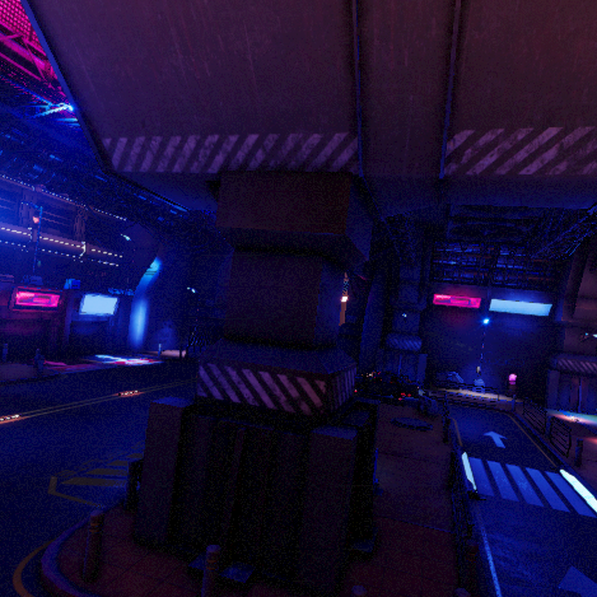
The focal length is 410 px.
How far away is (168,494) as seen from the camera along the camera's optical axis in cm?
775

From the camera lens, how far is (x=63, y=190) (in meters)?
24.7

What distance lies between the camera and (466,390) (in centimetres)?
3339

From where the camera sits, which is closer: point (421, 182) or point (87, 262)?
point (421, 182)

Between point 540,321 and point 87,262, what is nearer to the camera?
point 540,321

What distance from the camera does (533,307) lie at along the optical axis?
32.1 metres

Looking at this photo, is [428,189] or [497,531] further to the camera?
[497,531]

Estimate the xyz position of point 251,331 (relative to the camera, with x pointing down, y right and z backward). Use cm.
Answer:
(70, -95, -849)

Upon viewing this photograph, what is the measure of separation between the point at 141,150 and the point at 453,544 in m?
10.9

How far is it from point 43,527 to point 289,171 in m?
8.73

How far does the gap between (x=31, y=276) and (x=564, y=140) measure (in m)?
31.8

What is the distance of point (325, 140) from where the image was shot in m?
7.42

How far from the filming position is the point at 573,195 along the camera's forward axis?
23.5 feet

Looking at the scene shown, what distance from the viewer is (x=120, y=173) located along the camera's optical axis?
960 cm

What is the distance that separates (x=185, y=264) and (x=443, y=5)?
37.4 metres

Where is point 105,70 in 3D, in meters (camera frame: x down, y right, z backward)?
(-4.19, -3.54, -7.93)

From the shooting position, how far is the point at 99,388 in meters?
21.3

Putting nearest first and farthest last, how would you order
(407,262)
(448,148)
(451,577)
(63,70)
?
(448,148) < (451,577) < (63,70) < (407,262)

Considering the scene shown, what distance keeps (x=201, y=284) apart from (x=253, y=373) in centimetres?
3482

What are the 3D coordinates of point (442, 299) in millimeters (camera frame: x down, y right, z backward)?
(158, 12497, -34482)

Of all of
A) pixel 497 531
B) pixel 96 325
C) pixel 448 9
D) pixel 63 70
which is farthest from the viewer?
pixel 96 325

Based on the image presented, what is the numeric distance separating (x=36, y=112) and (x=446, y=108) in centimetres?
1987

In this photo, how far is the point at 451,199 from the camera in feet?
27.1
